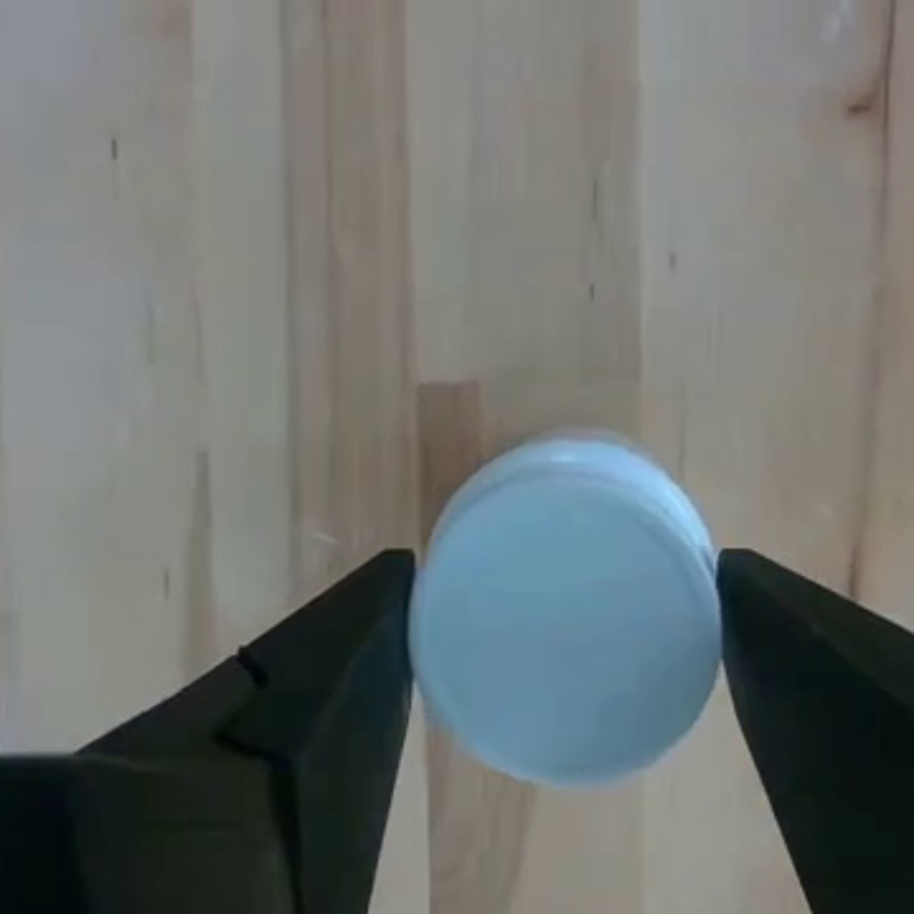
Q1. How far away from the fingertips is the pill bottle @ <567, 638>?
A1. roughly 2.0 cm

